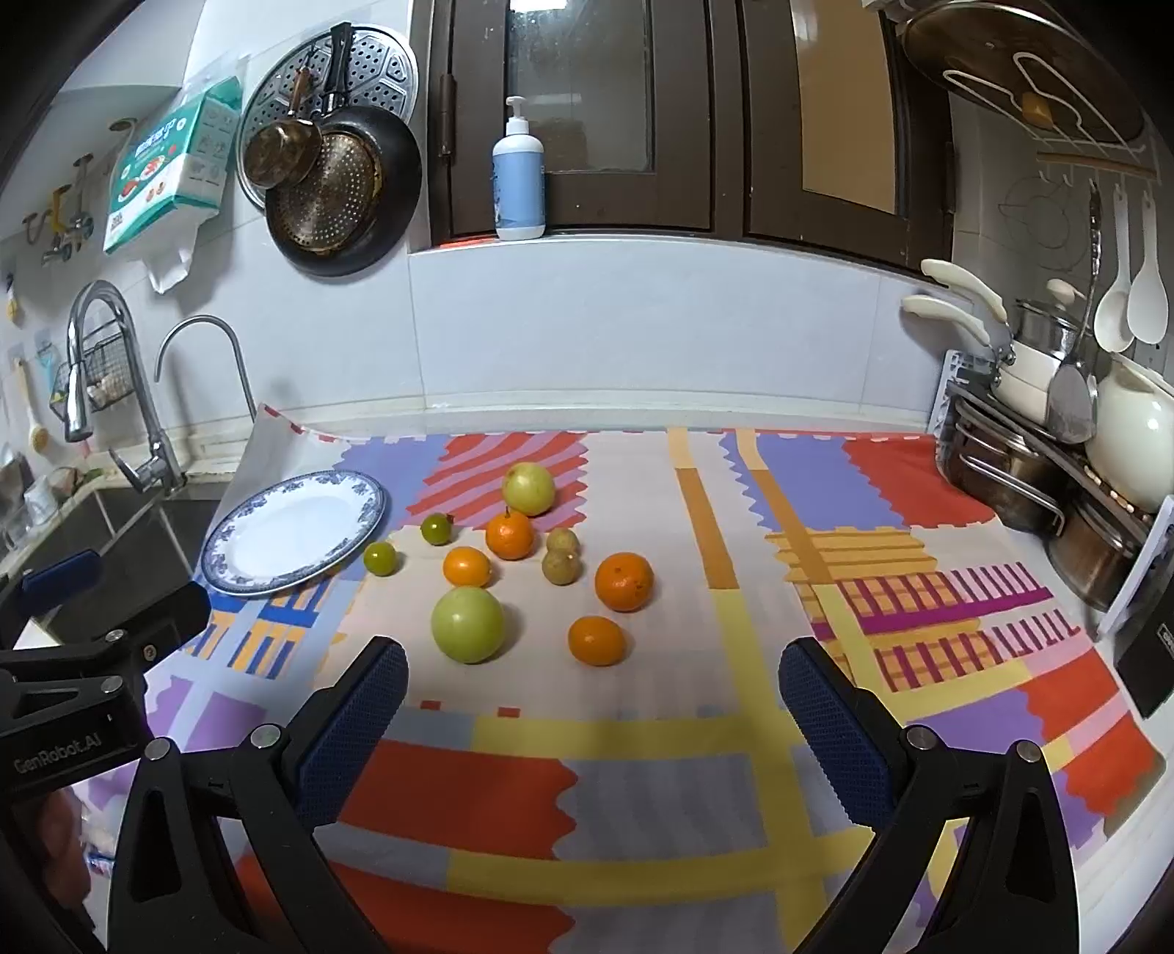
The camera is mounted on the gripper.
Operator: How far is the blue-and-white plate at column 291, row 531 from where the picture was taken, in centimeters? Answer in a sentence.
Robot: The distance from the camera to the blue-and-white plate at column 291, row 531 is 39.7 centimeters.
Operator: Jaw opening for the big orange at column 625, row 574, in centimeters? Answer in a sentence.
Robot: The big orange at column 625, row 574 is approximately 4.0 centimeters in width.
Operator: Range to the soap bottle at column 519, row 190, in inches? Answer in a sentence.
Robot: In camera coordinates, the soap bottle at column 519, row 190 has a depth of 16.5 inches.
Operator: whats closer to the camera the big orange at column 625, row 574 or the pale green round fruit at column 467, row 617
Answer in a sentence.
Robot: Between the big orange at column 625, row 574 and the pale green round fruit at column 467, row 617, the lens is nearest to the pale green round fruit.
